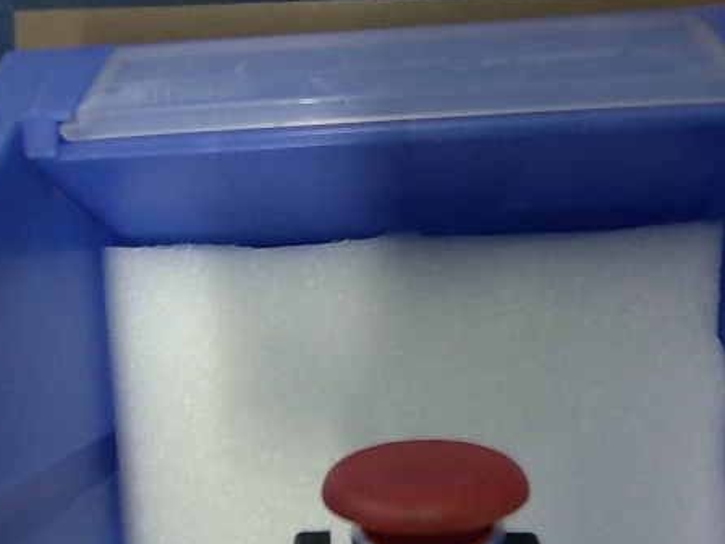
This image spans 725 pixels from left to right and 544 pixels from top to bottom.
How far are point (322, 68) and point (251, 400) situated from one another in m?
0.092

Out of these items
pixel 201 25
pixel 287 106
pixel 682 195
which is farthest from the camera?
pixel 201 25

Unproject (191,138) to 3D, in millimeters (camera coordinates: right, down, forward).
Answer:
(-39, -31, 174)

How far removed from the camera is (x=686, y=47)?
0.582 feet

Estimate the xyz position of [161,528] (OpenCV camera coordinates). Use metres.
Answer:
(-0.058, 0.073, 0.212)

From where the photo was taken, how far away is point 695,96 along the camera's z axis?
169 mm

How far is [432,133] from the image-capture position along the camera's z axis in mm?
172

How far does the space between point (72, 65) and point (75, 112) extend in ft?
0.066

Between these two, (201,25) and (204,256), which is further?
(201,25)

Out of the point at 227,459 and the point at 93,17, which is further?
the point at 93,17

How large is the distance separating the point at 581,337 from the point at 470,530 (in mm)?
85

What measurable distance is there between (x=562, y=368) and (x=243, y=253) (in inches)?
3.70

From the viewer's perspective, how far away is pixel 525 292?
207 millimetres

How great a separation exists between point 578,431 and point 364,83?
0.363ft

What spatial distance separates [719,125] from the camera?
17.0 cm

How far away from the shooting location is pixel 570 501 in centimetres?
20.8

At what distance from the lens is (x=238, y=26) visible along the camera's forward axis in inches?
9.40

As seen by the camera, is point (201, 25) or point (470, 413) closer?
point (470, 413)

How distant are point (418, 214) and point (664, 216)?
67 millimetres

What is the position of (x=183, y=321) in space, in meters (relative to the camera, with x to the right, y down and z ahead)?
(-0.050, 0.014, 0.210)

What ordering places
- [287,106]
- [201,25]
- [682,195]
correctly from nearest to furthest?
[287,106]
[682,195]
[201,25]

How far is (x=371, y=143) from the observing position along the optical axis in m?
0.173

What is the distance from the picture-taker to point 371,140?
0.173 m
